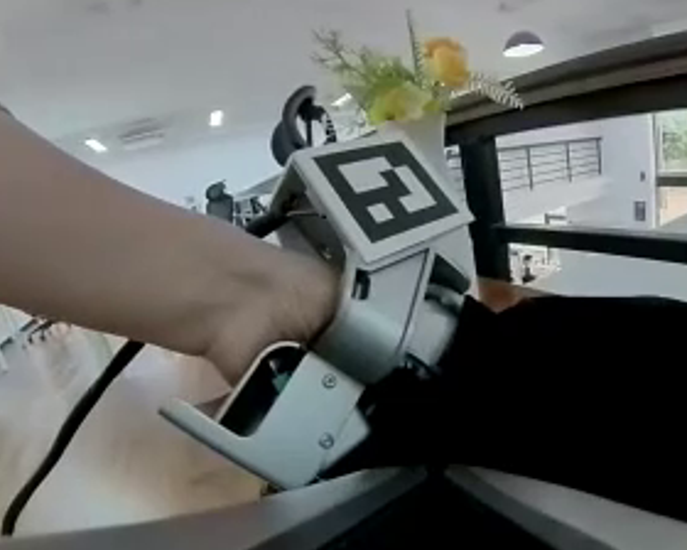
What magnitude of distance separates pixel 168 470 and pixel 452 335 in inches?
12.83

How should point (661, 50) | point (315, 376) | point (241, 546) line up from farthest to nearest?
point (661, 50) > point (315, 376) > point (241, 546)

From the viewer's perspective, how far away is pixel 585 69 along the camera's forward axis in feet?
1.198

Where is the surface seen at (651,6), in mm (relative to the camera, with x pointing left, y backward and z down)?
(-3807, -3207, -3722)

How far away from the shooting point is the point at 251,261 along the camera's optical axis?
151 mm

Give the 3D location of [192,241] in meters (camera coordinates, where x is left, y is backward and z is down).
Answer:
(0.059, -0.147, -0.013)

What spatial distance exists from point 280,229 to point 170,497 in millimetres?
267

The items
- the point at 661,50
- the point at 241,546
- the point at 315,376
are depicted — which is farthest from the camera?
the point at 661,50

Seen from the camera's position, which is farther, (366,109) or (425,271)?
(366,109)

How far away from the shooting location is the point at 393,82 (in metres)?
0.399

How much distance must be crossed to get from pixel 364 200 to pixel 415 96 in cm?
30.1

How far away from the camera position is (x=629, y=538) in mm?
49

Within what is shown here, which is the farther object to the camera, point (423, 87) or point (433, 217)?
point (423, 87)

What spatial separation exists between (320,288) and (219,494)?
0.803ft

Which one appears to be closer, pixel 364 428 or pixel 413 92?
pixel 364 428

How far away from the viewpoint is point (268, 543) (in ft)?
0.217

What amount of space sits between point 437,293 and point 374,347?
0.044 m

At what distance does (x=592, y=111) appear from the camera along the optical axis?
1.245 ft

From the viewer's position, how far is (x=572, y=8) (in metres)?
3.852

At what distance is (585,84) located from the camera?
1.209ft

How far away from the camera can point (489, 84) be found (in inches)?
14.11

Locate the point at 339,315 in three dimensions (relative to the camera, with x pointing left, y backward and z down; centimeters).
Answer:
(0.2, -13.5, 1.5)

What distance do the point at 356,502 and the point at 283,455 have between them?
2.00 inches
